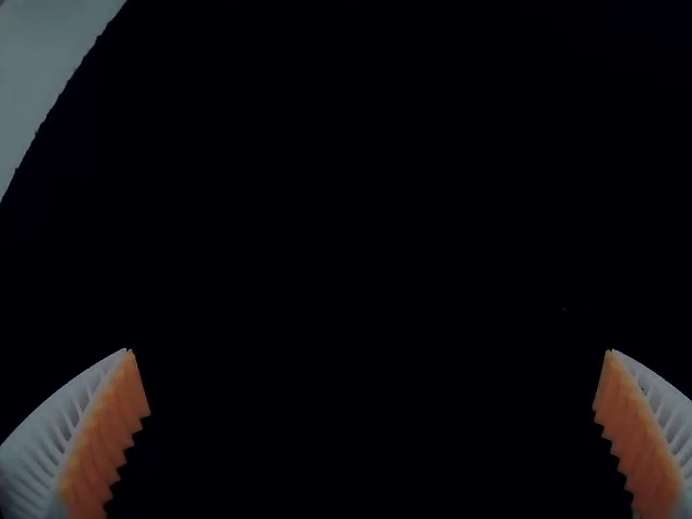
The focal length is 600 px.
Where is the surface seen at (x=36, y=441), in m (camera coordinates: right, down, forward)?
(-0.064, 0.032, 0.090)

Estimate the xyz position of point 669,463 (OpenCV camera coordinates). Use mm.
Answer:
(54, 36, 92)

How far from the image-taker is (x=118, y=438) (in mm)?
110

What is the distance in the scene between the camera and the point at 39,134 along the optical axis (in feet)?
1.08

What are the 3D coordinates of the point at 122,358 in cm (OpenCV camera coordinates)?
(-5.5, 1.9, 11.7)

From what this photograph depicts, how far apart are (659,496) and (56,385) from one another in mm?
243

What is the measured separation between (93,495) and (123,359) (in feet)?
0.11

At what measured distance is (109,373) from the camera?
0.11 m

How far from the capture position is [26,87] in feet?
1.24

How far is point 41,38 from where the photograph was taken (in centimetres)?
42.5

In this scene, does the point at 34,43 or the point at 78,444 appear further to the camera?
the point at 34,43

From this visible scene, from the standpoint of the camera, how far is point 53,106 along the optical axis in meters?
0.35

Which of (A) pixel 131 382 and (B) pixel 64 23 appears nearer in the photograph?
(A) pixel 131 382

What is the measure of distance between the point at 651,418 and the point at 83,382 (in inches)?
4.52

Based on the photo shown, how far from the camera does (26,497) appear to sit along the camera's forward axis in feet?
0.26

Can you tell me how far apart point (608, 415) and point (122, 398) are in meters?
0.11

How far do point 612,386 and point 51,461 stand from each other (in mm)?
116

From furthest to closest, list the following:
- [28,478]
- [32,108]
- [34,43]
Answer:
1. [34,43]
2. [32,108]
3. [28,478]

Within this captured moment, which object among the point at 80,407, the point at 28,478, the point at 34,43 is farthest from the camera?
the point at 34,43

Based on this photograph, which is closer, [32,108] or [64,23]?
[32,108]

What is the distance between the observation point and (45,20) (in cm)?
44.8

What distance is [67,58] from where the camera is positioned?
1.320 ft
